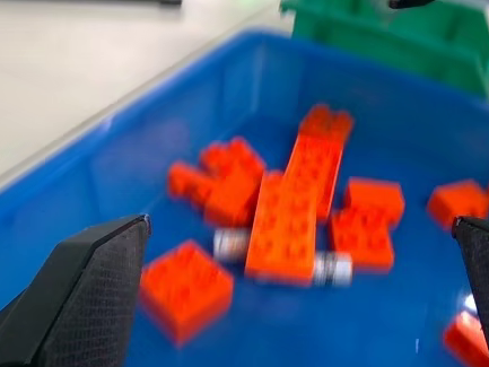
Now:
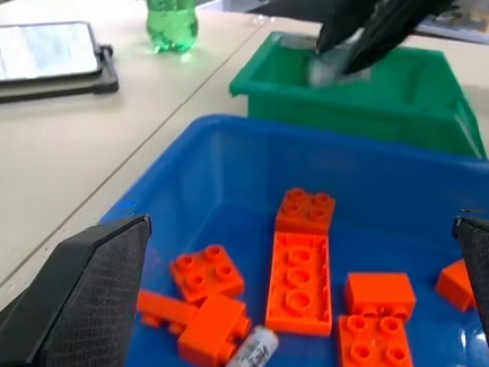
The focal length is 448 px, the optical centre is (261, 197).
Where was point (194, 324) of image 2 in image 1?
[218, 191]
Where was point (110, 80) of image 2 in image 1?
out of view
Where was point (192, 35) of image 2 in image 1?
out of view
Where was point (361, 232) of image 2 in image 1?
[374, 154]
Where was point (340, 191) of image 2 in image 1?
[361, 114]
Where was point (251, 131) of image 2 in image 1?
[292, 49]
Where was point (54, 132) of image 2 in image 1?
[119, 32]
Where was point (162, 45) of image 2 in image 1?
out of view
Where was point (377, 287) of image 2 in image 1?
[375, 191]
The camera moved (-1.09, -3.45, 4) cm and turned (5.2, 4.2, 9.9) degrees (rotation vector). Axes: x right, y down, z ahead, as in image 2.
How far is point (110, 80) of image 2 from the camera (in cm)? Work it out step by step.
In image 1: out of view, so can't triangulate
Depth ~ 43.5 cm
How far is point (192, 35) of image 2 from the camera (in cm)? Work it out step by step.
In image 1: out of view, so can't triangulate
Depth ~ 55.1 cm
